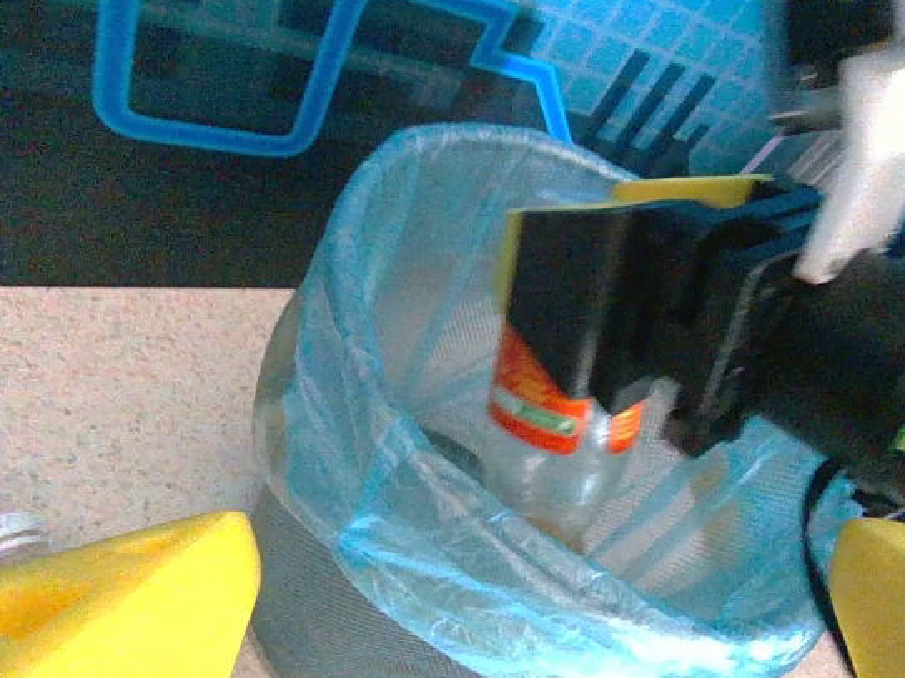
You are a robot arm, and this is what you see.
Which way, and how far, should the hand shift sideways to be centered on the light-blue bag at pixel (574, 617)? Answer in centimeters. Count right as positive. 1.0
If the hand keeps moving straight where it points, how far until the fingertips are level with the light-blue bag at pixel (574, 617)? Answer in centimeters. 5.7
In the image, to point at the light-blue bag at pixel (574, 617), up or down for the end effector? down
